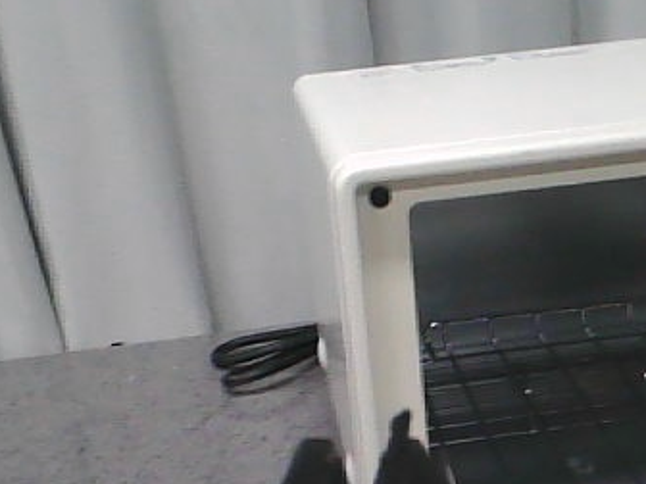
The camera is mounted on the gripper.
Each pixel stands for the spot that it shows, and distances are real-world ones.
Going straight from the spot at 283,342 to the spot at 320,87 covers nine inches.
Of the spot at 323,68 and the spot at 320,87, the shallower in depth is the spot at 320,87.
Comparing how far the spot at 362,24 and the spot at 595,269 are from the camera, the farther is the spot at 362,24.
Measured from the camera, the spot at 283,342 is twenty-five inches away.
Along the camera's viewing axis, the spot at 250,89 is twenty-six inches out.
The camera sees the spot at 616,227 at a depth of twenty inches.
Taking depth into account, the spot at 595,269 and the spot at 323,68 are nine inches apart.
